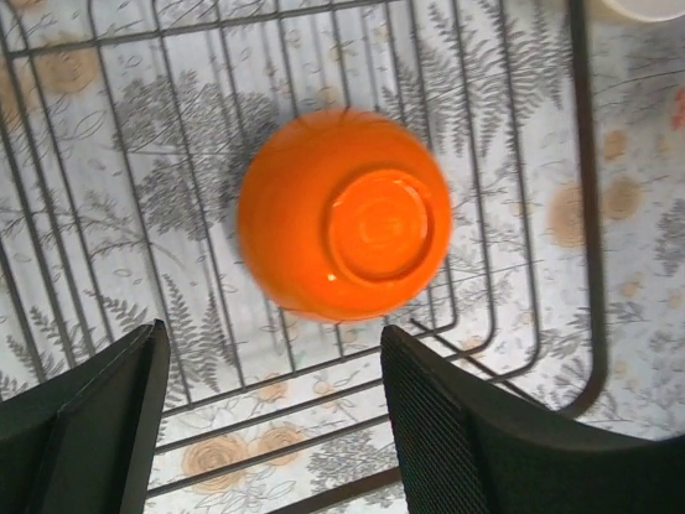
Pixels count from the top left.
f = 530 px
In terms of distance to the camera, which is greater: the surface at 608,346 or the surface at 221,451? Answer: the surface at 608,346
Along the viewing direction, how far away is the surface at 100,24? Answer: 259 millimeters
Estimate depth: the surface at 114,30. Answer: 262 millimeters
